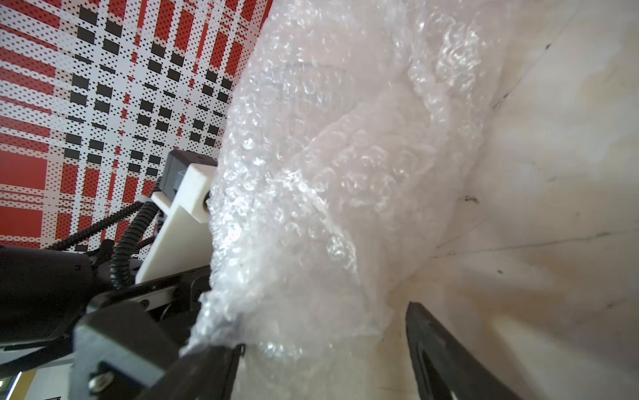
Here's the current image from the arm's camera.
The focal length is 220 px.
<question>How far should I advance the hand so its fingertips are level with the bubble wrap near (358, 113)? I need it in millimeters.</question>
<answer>32</answer>
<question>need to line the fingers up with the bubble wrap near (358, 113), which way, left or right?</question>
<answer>right</answer>
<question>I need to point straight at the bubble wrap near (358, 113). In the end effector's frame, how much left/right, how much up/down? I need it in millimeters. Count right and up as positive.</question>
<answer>(15, 76)</answer>
